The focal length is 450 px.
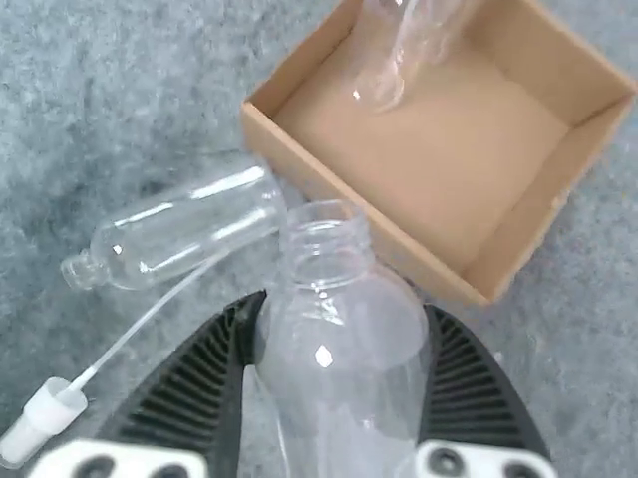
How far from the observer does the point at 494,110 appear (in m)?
0.31

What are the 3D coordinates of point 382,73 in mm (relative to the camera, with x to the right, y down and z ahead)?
(36, -113, 304)

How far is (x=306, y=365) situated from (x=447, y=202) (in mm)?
208

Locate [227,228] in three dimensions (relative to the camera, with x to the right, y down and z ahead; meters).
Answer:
(-0.061, -0.007, 0.270)

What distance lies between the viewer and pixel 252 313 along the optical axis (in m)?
0.12

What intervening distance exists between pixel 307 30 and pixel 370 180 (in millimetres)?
116

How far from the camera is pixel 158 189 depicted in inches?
10.59

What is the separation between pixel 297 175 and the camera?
0.818 feet

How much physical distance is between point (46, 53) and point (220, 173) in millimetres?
132

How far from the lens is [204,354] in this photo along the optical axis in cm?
10.5

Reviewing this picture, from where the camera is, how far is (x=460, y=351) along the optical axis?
10.9 cm

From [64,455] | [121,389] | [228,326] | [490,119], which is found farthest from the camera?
[490,119]

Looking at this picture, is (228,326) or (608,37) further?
(608,37)

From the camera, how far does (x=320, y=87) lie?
29.6 centimetres

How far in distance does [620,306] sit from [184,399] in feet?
0.98

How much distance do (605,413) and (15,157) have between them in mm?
387

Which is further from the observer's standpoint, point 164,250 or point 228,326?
point 164,250

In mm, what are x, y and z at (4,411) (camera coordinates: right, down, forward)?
(-171, 90, 235)

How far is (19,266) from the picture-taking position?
250 mm

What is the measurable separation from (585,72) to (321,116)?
15.9 cm

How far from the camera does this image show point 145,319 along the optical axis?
25.3 cm

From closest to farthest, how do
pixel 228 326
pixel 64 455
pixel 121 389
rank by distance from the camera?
1. pixel 64 455
2. pixel 228 326
3. pixel 121 389

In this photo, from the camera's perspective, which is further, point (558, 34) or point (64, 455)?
point (558, 34)
